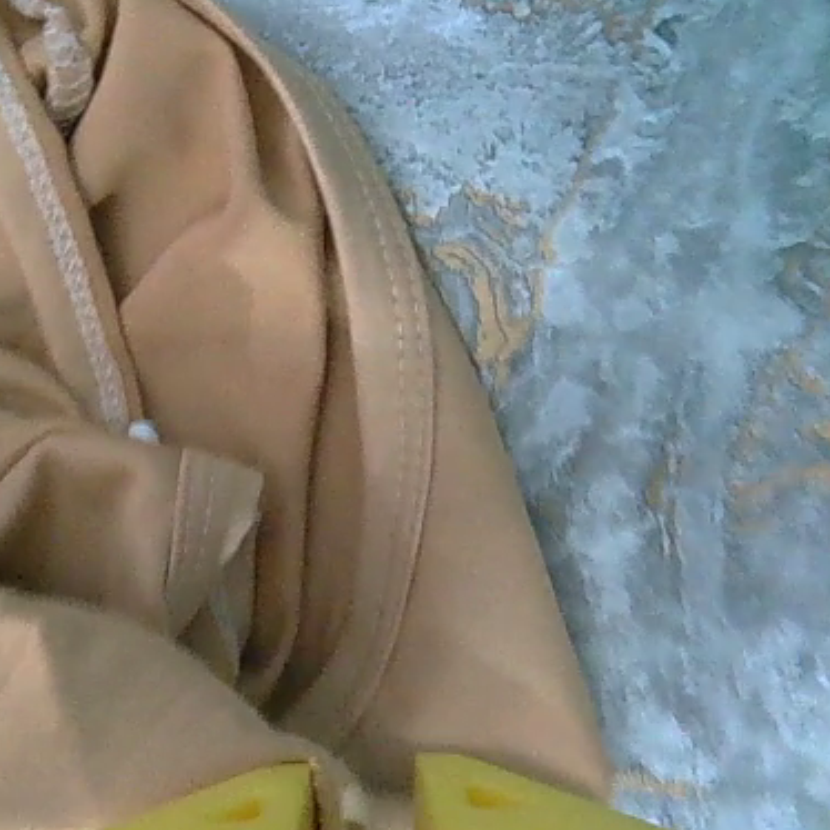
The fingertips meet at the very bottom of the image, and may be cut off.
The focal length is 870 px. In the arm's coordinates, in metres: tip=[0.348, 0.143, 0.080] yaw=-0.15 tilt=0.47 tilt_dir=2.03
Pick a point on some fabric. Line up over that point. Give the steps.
Fabric: at (78, 482)
Going straight down, the gripper lands at: (450, 672)
Gap right in the picture ~ -0.058 m
Gap up in the picture ~ 0.033 m
Picture right, in the arm's axes = (cos(yaw), sin(yaw)) = (cos(-0.15), sin(-0.15)) = (0.989, -0.149)
Picture up, in the arm's axes = (-sin(yaw), cos(yaw)) = (0.149, 0.989)
Move = gap right * picture right + gap up * picture up = -0.058 * (0.989, -0.149) + 0.033 * (0.149, 0.989) = (-0.052, 0.041) m
New position = tip + move = (0.348, 0.143) + (-0.052, 0.041) = (0.296, 0.184) m
Distance to move = sqrt((-0.052)**2 + 0.041**2) = 0.066 m
Already lined up (within 0.02 m)? 0.066 >= 0.02, so no
